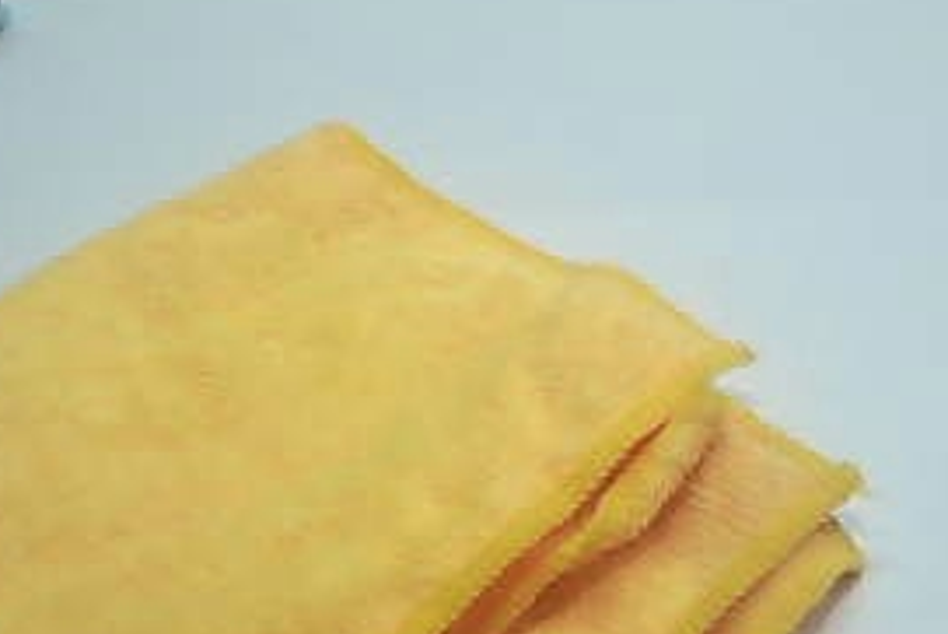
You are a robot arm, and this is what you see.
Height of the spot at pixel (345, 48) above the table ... 0.0cm.
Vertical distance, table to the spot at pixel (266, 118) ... 0.0cm.
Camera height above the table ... 20.8cm.
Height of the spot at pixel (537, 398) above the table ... 2.0cm.
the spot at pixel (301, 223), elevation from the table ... 1.8cm.
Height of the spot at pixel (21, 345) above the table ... 2.0cm.
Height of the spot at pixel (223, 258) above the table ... 1.7cm.
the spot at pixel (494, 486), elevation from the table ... 2.3cm.
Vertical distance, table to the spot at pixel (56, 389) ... 1.9cm.
